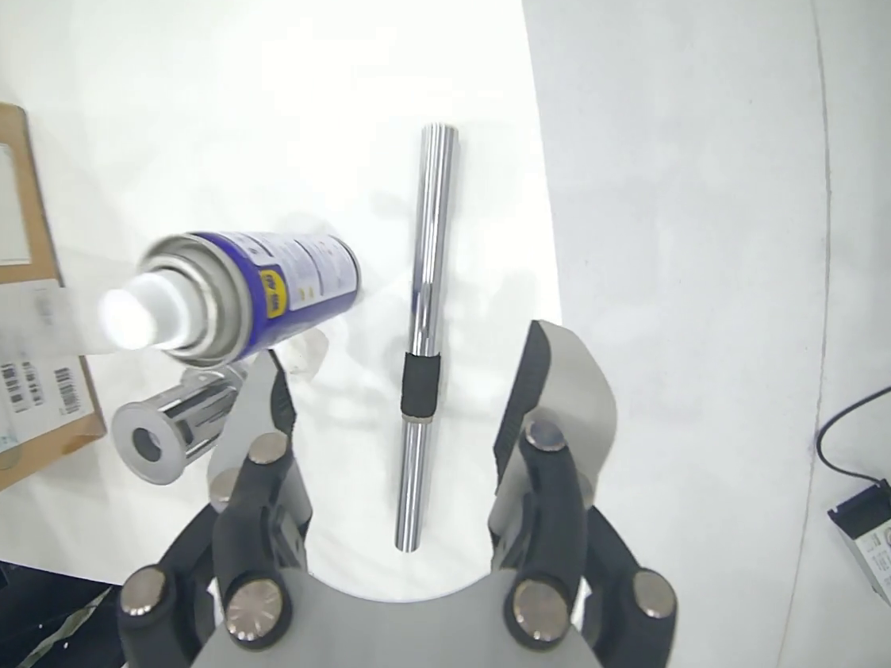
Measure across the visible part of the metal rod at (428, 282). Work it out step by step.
True span ~ 22.5 cm
Endpoints: (407, 552), (441, 124)
Apparent span = sqrt((441 - 407)**2 + (552 - 124)**2) = 429 px
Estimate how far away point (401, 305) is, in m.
0.201
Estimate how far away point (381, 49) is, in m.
0.169
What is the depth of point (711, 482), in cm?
72.5
